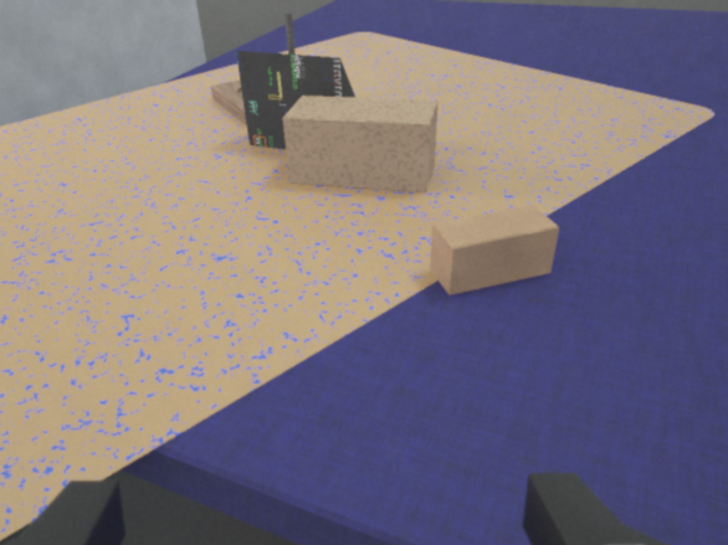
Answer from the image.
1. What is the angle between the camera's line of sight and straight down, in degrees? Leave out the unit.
56
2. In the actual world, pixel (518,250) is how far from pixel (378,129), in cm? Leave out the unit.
13
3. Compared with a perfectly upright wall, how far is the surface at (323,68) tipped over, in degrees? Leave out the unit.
0
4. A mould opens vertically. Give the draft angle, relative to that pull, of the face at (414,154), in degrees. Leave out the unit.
0
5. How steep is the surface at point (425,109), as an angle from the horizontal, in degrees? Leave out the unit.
1
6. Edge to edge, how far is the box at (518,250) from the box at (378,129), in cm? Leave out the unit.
8
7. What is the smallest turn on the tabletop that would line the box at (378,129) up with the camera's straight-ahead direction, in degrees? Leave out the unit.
77
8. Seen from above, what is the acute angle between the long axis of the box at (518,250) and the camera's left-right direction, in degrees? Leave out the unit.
18
